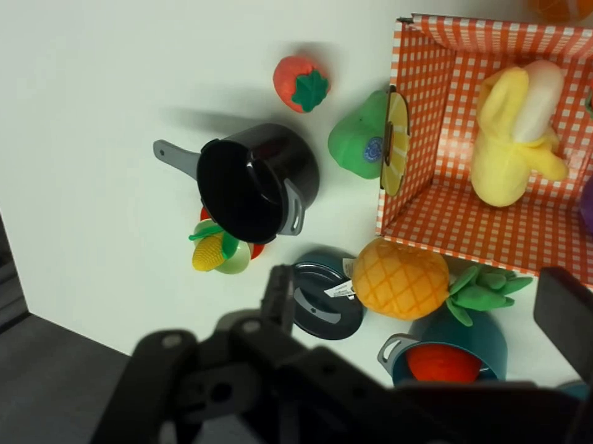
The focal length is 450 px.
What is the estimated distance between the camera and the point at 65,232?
81.9 cm

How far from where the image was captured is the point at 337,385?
8.6cm

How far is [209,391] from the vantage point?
0.373ft

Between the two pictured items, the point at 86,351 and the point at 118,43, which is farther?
the point at 86,351

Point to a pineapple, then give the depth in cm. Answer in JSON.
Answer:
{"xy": [400, 277], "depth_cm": 43.8}

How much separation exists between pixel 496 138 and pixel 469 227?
0.275 ft

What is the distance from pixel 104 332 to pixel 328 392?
3.055ft

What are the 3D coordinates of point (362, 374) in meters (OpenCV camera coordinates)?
(0.013, 0.031, 0.091)

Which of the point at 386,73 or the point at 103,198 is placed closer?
the point at 386,73

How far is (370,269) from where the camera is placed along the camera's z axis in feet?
1.476

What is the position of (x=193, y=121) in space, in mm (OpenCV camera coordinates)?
(-128, -126, 573)

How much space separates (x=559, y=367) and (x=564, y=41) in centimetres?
36.4

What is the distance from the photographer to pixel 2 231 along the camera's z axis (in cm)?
278.6

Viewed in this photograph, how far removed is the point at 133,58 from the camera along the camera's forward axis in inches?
22.60

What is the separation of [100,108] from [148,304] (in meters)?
0.340

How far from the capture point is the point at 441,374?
46.6 centimetres

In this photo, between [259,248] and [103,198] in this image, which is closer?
[259,248]

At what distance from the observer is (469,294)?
0.439 m

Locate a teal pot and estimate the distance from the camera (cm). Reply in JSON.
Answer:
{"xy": [483, 337], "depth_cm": 45.3}
